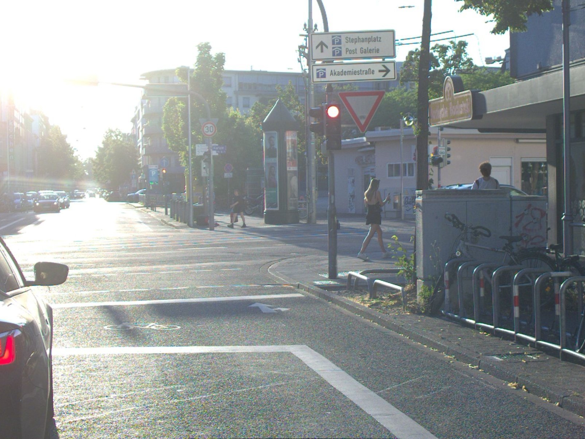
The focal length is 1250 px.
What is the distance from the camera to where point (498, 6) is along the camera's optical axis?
17539 millimetres

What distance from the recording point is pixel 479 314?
49.1 feet

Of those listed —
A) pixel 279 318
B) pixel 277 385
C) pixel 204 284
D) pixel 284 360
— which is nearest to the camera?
pixel 277 385

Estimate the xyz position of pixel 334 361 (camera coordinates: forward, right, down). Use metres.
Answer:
(11.73, 0.39, 1.32)

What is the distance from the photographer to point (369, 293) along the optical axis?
62.3 feet

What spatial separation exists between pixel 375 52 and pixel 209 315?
7.68 m

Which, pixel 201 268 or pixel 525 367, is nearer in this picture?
pixel 525 367

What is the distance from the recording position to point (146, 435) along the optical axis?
26.2 ft

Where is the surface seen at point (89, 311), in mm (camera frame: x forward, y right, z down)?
(16332, -2642, 1194)

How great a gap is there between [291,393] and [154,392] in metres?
1.08

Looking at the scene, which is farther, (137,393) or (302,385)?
(302,385)

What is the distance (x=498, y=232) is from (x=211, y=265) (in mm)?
12088

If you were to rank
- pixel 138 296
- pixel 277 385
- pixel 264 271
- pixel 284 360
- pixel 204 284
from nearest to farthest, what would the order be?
1. pixel 277 385
2. pixel 284 360
3. pixel 138 296
4. pixel 204 284
5. pixel 264 271

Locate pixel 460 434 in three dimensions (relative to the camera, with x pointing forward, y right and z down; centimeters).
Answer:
(819, 110, 139)

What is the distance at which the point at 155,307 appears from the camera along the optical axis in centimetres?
1711

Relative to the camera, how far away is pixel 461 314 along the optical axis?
14475 mm

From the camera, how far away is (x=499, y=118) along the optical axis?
2468 cm

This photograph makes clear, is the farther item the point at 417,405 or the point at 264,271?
the point at 264,271

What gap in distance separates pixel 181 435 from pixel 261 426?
0.69 m

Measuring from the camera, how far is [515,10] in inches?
700

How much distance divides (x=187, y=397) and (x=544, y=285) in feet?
15.1

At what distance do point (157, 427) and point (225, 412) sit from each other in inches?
26.9

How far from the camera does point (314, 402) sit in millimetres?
9374
